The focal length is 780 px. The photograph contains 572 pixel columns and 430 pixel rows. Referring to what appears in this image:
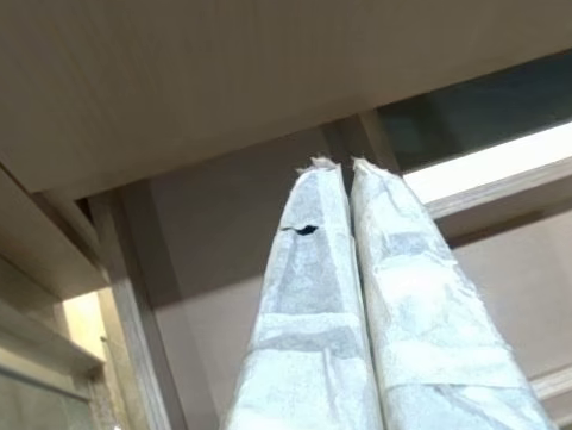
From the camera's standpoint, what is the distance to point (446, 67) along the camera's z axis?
0.63 m

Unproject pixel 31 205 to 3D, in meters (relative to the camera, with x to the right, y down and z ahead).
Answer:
(-0.200, -0.007, 0.600)

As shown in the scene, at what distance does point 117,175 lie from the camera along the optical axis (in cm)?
63.8

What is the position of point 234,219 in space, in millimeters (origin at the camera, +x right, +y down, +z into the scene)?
(-55, 6, 827)

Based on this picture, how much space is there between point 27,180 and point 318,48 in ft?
0.76

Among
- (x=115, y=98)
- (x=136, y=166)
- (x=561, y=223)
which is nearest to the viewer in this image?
(x=115, y=98)

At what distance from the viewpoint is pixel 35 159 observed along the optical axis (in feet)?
1.75

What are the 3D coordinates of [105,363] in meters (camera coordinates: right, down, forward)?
(-0.236, 0.195, 0.993)

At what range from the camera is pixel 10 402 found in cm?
68.6

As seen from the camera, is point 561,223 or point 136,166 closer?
point 136,166

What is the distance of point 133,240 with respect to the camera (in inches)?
32.13

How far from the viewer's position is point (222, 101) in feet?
1.80

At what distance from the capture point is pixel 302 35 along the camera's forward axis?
19.64 inches

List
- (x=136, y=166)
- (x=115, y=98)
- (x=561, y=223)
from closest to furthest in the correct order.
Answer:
(x=115, y=98)
(x=136, y=166)
(x=561, y=223)

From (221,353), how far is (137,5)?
453mm

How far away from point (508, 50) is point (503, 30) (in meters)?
0.04

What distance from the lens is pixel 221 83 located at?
0.52m

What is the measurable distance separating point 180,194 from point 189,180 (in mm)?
19

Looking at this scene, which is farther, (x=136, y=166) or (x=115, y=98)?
(x=136, y=166)

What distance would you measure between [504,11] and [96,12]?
309 mm

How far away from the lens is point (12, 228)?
631 millimetres

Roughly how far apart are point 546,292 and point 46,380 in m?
0.54
